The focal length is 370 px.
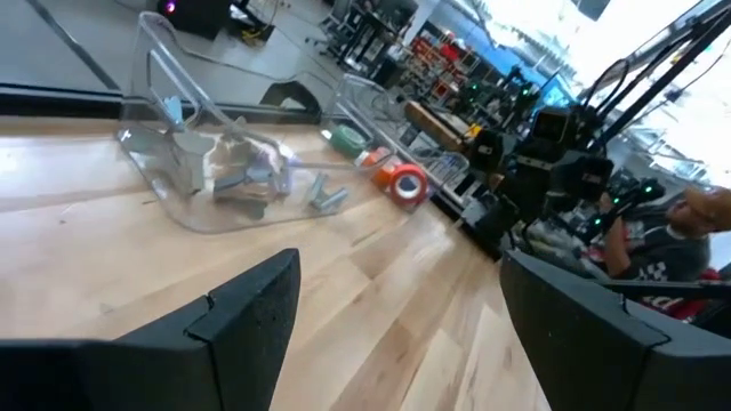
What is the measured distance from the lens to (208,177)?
355mm

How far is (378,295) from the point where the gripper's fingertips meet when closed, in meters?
0.27

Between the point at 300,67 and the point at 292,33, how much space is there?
0.94m

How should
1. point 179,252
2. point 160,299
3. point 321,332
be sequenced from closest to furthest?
point 160,299
point 179,252
point 321,332

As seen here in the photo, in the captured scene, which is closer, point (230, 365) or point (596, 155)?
point (230, 365)

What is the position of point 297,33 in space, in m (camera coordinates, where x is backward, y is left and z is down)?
(-4.869, 0.932, -2.320)

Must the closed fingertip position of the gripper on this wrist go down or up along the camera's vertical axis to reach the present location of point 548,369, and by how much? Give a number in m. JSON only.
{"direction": "down", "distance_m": 0.018}

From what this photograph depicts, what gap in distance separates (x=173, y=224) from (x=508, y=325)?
421 millimetres

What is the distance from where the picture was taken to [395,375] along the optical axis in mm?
302

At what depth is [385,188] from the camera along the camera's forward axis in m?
0.62

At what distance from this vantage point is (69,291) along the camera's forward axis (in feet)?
0.67

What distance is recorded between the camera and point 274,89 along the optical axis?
0.63 meters

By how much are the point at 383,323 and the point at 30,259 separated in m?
0.26

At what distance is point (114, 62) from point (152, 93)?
2.34m

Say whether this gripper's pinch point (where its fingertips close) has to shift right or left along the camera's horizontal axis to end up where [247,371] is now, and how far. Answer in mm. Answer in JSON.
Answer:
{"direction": "left", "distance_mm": 34}

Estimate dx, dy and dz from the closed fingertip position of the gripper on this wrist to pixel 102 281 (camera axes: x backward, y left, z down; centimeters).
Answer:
(-11.0, 16.9, 2.4)

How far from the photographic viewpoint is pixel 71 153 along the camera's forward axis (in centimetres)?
27.9

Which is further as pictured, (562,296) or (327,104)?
(327,104)

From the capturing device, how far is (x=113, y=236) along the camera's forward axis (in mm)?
247

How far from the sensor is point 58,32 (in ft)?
6.63

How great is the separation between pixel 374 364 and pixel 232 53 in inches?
145.82

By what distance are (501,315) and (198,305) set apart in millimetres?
500

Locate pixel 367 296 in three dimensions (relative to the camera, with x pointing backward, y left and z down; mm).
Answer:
(-361, 1, 85)

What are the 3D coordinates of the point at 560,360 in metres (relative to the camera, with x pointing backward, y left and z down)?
(-0.079, -0.042, 0.033)

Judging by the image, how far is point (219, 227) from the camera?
314 millimetres

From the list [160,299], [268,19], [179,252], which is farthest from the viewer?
[268,19]

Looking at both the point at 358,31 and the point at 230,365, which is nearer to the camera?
the point at 230,365
